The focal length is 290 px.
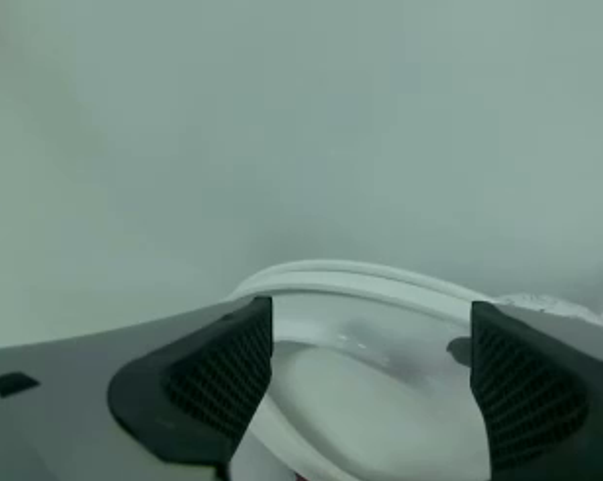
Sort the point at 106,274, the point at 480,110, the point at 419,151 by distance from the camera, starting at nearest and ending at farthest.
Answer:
the point at 480,110 → the point at 419,151 → the point at 106,274

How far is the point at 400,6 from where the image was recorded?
279mm

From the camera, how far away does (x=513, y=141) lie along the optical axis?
0.339m

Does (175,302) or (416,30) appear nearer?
(416,30)

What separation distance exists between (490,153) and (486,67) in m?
0.133

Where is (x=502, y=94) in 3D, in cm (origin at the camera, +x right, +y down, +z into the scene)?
(26.8, -18.6, 30.3)

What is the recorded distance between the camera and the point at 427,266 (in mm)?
565

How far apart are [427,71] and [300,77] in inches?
7.53

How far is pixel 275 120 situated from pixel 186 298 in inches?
23.63

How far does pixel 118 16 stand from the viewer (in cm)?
44.5

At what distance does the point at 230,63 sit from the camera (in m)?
0.428

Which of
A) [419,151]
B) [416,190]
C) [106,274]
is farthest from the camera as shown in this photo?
[106,274]

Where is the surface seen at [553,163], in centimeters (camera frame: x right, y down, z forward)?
(37.5, -9.6, 33.4)

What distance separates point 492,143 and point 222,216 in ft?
1.858

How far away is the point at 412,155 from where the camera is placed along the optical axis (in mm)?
418

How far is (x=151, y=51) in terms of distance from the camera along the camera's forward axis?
47.0 cm

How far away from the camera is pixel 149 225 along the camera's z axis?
80.8 centimetres

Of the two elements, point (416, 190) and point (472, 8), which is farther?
point (416, 190)

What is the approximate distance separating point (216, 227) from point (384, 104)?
1.615 feet

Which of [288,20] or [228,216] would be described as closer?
[288,20]

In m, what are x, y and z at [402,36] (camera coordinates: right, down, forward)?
(0.125, -0.262, 0.304)

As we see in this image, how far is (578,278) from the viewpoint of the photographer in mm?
453

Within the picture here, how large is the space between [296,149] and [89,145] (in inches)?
25.11
